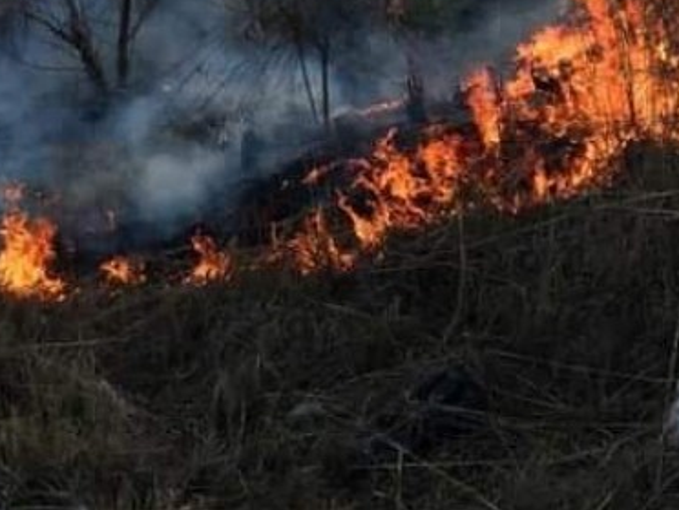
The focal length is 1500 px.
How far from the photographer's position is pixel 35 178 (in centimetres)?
751

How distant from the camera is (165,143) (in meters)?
7.64

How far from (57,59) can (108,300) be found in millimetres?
5657

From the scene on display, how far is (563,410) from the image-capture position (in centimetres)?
386

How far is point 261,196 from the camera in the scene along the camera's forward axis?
6410 millimetres

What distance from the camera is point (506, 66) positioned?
316 inches

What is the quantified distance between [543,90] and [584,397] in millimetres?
2274

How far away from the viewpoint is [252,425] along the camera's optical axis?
13.6ft

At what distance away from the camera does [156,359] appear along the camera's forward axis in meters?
4.76

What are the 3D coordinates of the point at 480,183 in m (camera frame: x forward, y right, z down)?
(5.15, 0.49, -0.24)

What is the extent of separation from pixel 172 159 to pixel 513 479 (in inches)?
166

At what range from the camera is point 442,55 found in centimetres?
914

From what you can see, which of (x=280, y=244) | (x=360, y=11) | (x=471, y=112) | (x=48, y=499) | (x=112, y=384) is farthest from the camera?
(x=360, y=11)

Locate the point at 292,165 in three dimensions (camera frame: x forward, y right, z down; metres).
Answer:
(6.69, -0.21, -0.40)

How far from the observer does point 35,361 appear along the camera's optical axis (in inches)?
176

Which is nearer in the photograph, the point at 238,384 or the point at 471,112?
the point at 238,384

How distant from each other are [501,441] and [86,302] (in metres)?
2.05

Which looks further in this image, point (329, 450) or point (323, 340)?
point (323, 340)

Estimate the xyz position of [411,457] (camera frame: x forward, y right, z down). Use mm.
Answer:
(3767, 179, 500)

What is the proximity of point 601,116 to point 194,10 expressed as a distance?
19.5 feet

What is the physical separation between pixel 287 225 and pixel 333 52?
285cm

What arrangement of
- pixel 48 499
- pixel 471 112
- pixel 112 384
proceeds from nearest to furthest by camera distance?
pixel 48 499 → pixel 112 384 → pixel 471 112

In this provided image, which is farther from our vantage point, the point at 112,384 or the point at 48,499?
the point at 112,384
